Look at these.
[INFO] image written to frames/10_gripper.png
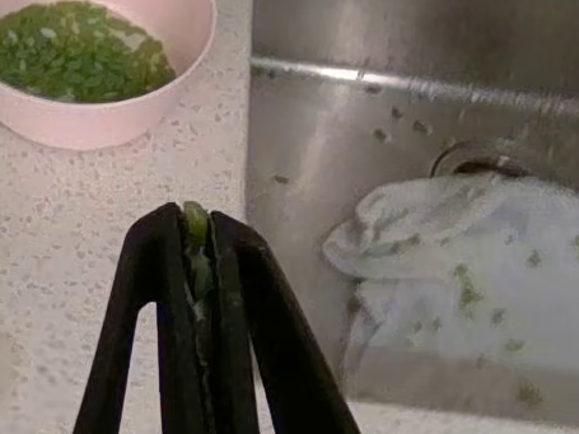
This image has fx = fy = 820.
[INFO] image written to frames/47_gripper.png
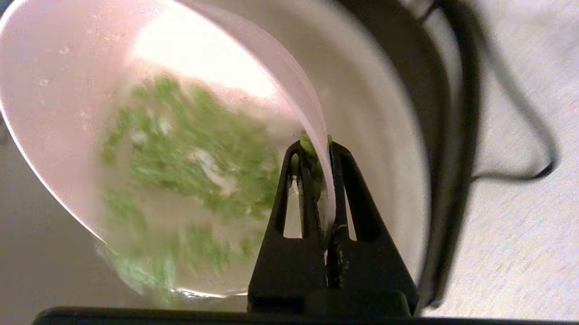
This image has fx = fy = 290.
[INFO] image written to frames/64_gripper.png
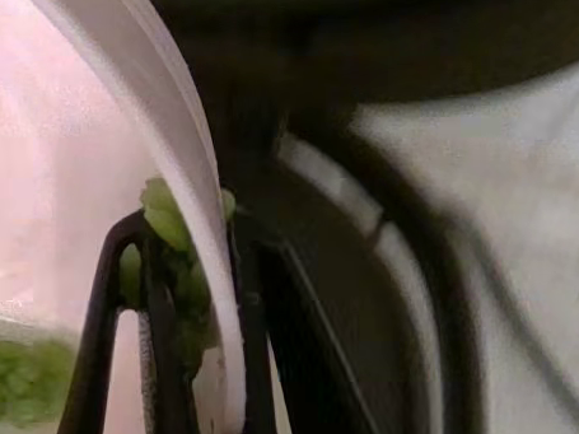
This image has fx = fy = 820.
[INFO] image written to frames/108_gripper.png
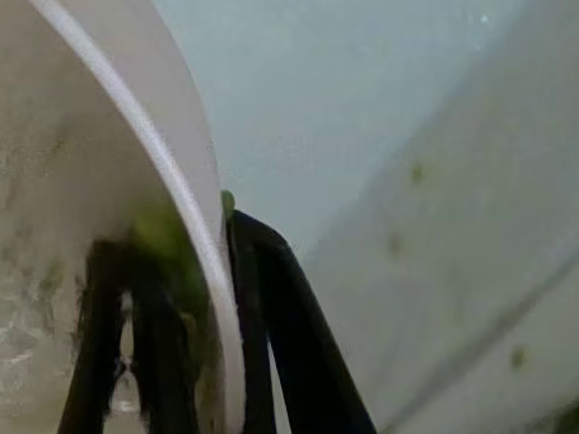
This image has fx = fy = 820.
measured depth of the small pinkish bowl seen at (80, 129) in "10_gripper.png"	0.328 meters
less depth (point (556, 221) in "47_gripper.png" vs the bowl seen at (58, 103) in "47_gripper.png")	The bowl seen at (58, 103) in "47_gripper.png"
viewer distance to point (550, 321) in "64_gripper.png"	0.420 meters
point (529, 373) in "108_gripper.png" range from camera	0.312 meters
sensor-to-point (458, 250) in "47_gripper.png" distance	0.283 meters
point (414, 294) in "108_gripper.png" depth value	0.306 meters
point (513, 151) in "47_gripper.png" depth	0.289 meters
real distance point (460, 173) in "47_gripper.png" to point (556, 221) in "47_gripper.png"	0.099 meters
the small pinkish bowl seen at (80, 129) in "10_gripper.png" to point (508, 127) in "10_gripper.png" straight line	0.442 meters
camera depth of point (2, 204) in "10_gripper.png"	0.331 meters
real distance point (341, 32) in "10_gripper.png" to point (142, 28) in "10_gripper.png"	0.290 meters
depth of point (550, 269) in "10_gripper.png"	0.615 meters
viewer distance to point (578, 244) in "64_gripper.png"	0.418 meters
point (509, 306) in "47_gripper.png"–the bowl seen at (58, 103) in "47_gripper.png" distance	0.388 meters
